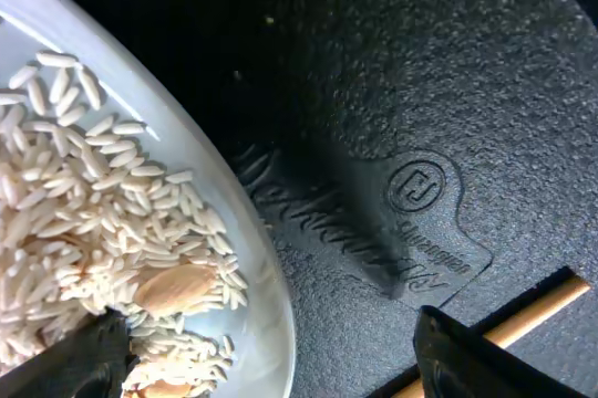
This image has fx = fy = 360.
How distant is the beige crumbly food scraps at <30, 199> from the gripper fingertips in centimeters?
around 6.3 centimetres
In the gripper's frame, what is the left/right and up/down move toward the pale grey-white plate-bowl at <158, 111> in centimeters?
left by 2.2 centimetres / up by 5.7 centimetres
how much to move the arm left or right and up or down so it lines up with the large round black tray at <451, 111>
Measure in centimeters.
right by 4.0 centimetres / up by 5.5 centimetres
